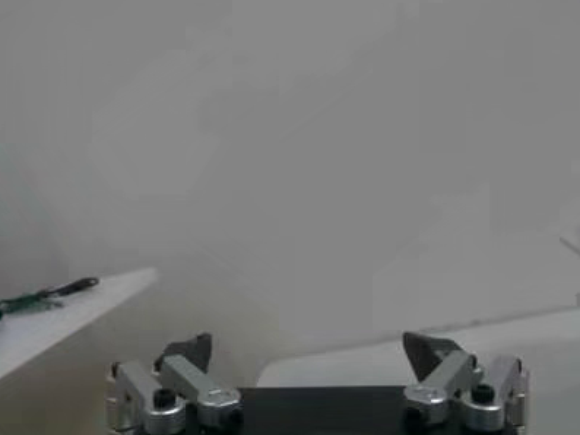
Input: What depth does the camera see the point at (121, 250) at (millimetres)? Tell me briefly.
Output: The depth is 809 mm.
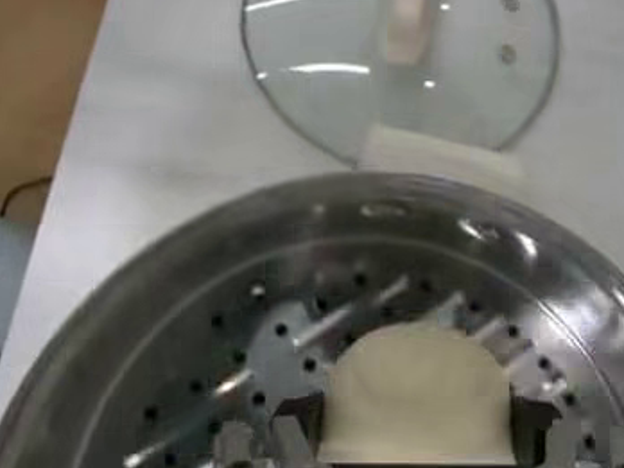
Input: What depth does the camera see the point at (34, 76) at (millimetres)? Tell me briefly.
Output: The depth is 1155 mm.
